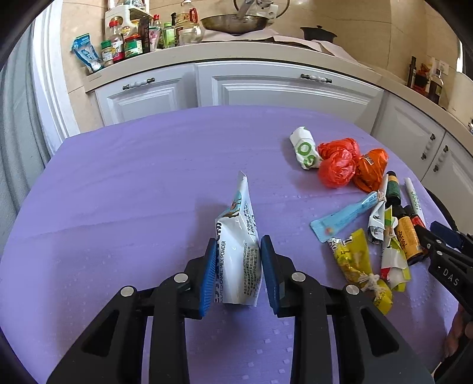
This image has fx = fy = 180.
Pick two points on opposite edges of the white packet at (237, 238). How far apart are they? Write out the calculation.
True size: about 2.8 cm
Endpoints: (217, 238), (258, 239)
Size in pixels = sqrt((258 - 217)^2 + (239 - 238)^2) = 41 px
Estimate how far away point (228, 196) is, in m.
0.183
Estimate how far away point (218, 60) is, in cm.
43.9
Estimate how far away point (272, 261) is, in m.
0.089
